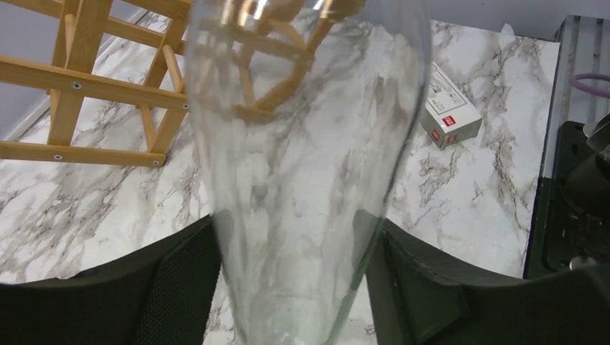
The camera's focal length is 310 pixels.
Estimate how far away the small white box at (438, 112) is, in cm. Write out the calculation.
Real span: about 6.2 cm
Opposite edges: (423, 127), (461, 92)
Span in pixels = sqrt((461 - 423)^2 + (127 - 92)^2) = 52 px
Depth = focal length * real span / span in pixels = 310 * 6.2 / 52 = 37.0 cm
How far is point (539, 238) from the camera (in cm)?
33.0
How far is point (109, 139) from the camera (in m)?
0.462
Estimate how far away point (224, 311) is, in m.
0.330
